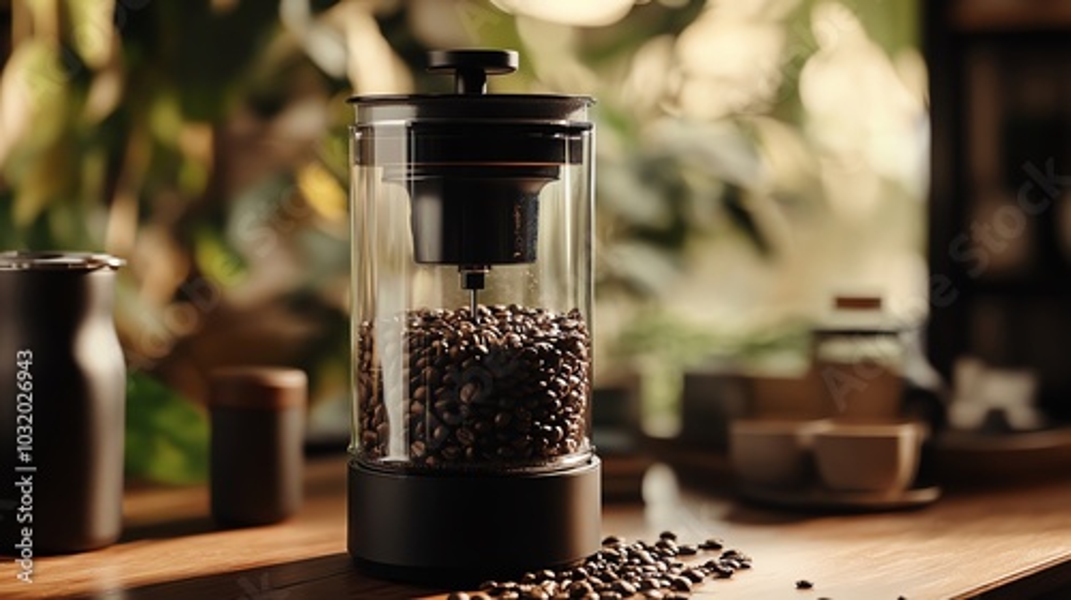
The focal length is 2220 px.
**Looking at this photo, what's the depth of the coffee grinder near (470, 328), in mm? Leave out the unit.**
1065

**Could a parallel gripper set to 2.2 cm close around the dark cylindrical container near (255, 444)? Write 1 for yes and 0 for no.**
0

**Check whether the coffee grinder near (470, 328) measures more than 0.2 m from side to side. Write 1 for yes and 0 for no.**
0

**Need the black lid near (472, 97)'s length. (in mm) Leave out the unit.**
114

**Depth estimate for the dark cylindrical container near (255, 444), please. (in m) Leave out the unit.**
1.191

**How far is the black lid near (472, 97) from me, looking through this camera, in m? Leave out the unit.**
1.039

